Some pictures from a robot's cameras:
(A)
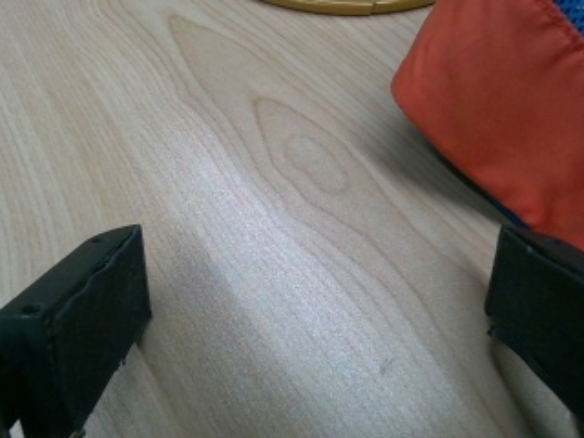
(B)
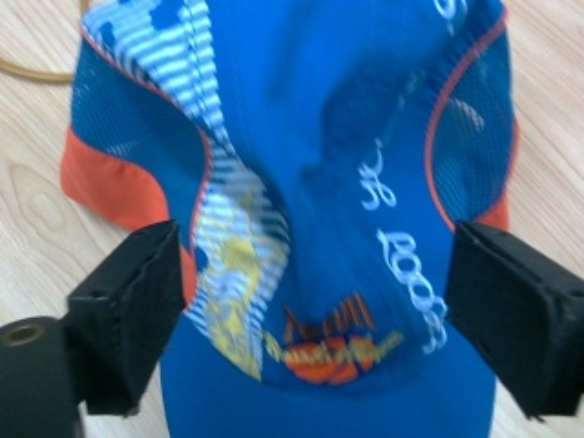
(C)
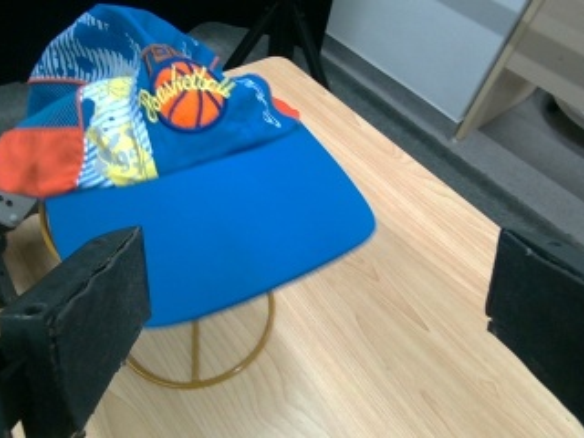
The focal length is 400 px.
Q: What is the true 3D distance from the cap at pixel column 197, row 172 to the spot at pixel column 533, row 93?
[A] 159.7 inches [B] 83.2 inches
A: [B] 83.2 inches
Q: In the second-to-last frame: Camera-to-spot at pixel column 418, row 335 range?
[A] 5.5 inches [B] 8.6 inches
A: [A] 5.5 inches
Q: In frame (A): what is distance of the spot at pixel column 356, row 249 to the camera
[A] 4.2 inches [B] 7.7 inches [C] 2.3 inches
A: [A] 4.2 inches
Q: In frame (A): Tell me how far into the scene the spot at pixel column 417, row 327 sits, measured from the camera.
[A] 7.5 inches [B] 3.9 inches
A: [B] 3.9 inches
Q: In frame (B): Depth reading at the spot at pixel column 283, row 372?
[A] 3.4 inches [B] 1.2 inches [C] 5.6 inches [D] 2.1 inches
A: [C] 5.6 inches
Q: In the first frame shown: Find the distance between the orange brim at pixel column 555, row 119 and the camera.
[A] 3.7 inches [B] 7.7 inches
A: [A] 3.7 inches
